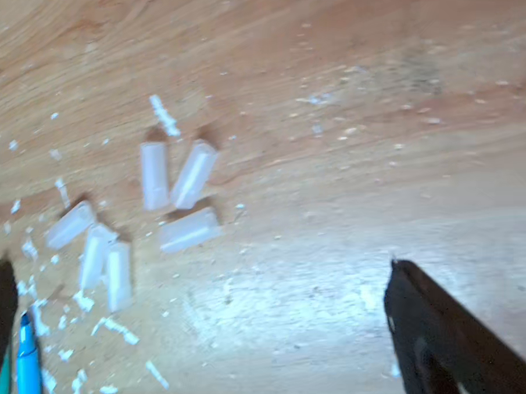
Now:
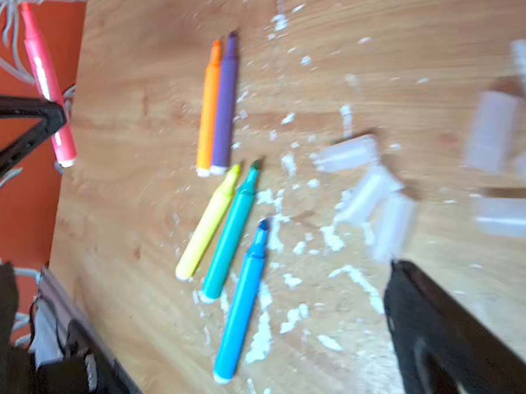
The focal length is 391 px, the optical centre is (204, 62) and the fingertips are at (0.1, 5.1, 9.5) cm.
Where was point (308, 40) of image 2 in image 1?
[10, 125]
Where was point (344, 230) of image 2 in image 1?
[90, 290]
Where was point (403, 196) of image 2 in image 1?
[120, 243]
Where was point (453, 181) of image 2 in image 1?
[146, 217]
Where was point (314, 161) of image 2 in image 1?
[49, 239]
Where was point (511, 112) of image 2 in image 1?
[162, 154]
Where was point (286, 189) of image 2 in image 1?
[35, 274]
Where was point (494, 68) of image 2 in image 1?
[144, 120]
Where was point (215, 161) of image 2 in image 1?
out of view
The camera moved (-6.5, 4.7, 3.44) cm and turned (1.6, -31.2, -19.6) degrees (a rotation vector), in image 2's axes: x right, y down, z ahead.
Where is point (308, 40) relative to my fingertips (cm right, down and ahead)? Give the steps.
Same point in image 1: (10, 125)
Lens distortion: small
Corrected for the turn = (10, 125) rotated by (-1.6, 31.2, 19.6) degrees = (223, 102)
Shift in x = 223 - 308 = -85 px
Pixels from centre = 223 - 204 = 19 px
Depth = (focal length * move right - pixels from centre * move ahead) / shift = (391 * (-6.5) - 19 * 3.44) / (-85) = (-2541.5 - 65.36) / (-85) = -2606.86 / (-85) = 30.7 cm
Right of the camera = (x - centre x) * depth / focal length = (308 - 204) * 30.7 / 391 = 8.2 cm
Down from the camera = (y - centre y) * depth / focal length = (40 - 62) * 30.7 / 391 = -1.7 cm
From the fingertips = (right, down, depth) - fingertips = (8.2, -1.7, 30.7) - (0.1, 5.1, 9.5) = (8.1, -6.8, 21.2) cm
Between the fingers? no
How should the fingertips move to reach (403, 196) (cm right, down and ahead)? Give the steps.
Same point in image 1: (120, 243)
Lens distortion: small
Corrected for the turn = (120, 243) rotated by (-1.6, 31.2, 19.6) degrees = (275, 253)
Shift in x = 275 - 403 = -128 px
Pixels from centre = 275 - 204 = 71 px
Depth = (focal length * move right - pixels from centre * move ahead) / shift = (391 * (-6.5) - 71 * 3.44) / (-128) = (-2541.5 - 244.24) / (-128) = -2785.74 / (-128) = 21.8 cm
Right of the camera ~ 11.2 cm
Down from the camera ~ 7.0 cm
From the fingertips = (right, down, depth) - fingertips = (11.2, 7.0, 21.8) - (0.1, 5.1, 9.5) = (11.1, 1.9, 12.3) cm
Between the fingers? no
